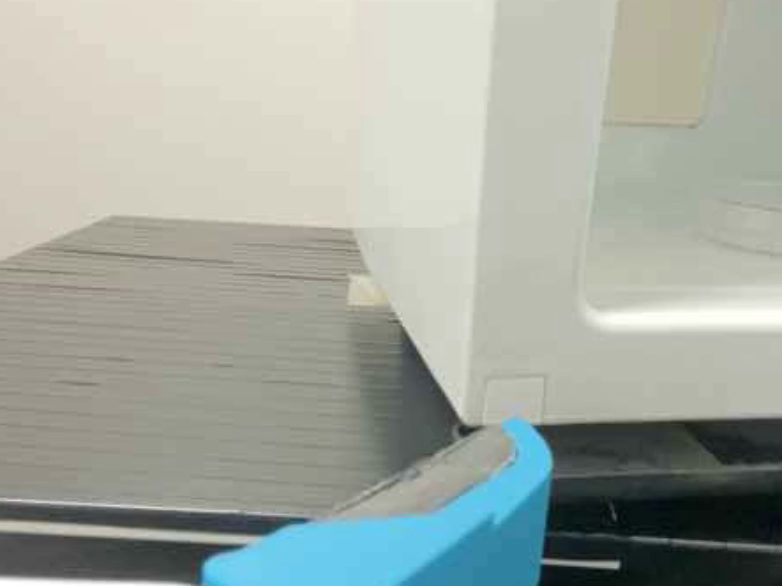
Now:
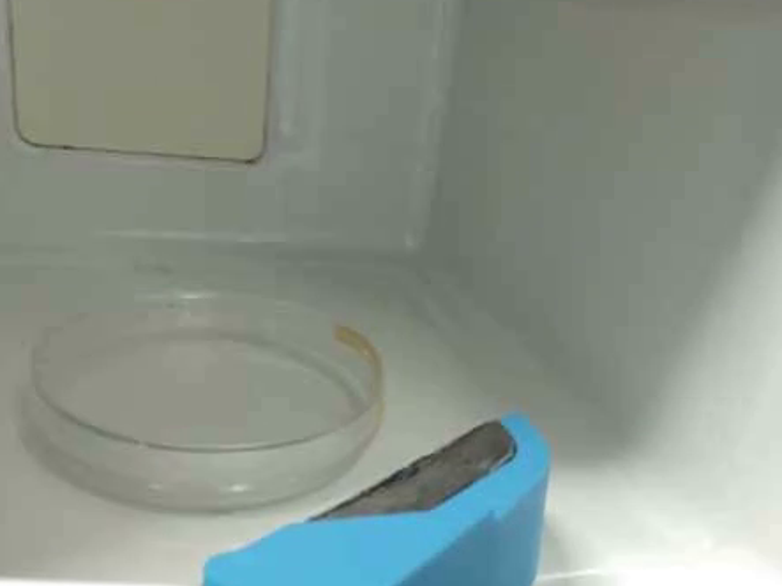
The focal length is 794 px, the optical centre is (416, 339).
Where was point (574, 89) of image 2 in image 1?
out of view
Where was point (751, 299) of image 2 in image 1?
out of view
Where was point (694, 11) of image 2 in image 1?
out of view
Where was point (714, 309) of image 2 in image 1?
out of view
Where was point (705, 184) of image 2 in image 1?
out of view
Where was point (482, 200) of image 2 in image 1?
out of view
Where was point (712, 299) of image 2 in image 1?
out of view
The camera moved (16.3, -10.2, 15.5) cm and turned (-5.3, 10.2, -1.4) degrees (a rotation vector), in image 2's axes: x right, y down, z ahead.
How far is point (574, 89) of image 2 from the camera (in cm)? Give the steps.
Match in image 1: out of view, so can't triangulate
Depth by eye ≈ 28.2 cm
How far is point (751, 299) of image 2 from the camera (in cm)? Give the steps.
Match in image 1: out of view, so can't triangulate
Depth by eye ≈ 20.5 cm
